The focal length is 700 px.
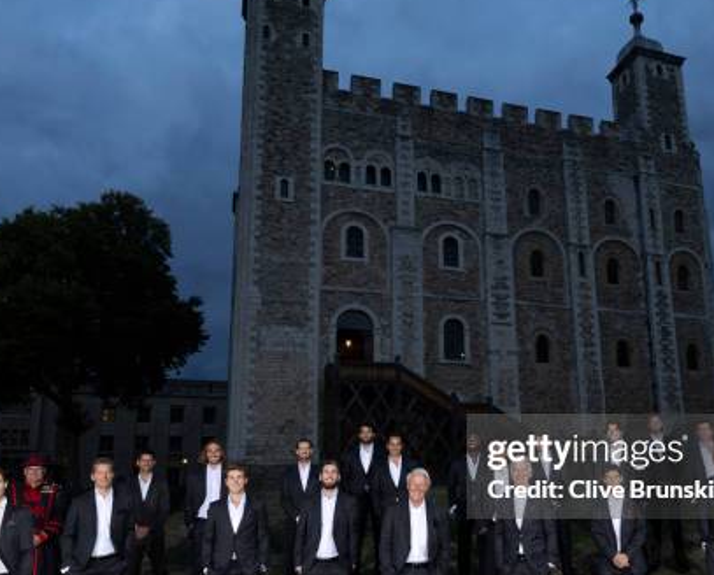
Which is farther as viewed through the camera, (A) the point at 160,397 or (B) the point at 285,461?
(A) the point at 160,397

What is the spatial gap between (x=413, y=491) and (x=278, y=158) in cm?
2042

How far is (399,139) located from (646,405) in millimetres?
14651

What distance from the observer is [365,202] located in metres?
26.7

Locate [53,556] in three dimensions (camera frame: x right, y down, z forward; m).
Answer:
(-3.53, 3.13, 8.11)

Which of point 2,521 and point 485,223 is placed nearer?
point 2,521

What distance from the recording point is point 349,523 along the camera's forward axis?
6.94 meters

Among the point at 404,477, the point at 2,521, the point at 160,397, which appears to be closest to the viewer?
the point at 2,521

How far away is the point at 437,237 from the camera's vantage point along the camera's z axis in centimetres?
2733

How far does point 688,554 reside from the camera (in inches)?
410

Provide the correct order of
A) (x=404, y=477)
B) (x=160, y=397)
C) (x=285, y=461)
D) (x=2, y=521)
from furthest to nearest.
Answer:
(x=160, y=397), (x=285, y=461), (x=404, y=477), (x=2, y=521)

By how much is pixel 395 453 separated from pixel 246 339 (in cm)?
1542

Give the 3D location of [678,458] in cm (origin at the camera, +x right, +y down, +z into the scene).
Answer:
(428, 228, 920)

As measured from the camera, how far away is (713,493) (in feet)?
23.6

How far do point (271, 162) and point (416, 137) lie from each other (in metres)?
6.23

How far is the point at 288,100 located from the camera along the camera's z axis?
26272 mm

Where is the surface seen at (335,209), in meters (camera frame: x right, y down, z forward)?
(-0.77, -2.88, 26.29)

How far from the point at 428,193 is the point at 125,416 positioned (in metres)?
34.2

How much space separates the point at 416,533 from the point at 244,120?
73.1 feet

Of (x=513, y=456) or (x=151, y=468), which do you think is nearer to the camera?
(x=513, y=456)

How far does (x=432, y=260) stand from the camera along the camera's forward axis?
1064 inches

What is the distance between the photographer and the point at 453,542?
11898mm

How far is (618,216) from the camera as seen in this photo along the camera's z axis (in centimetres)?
3014
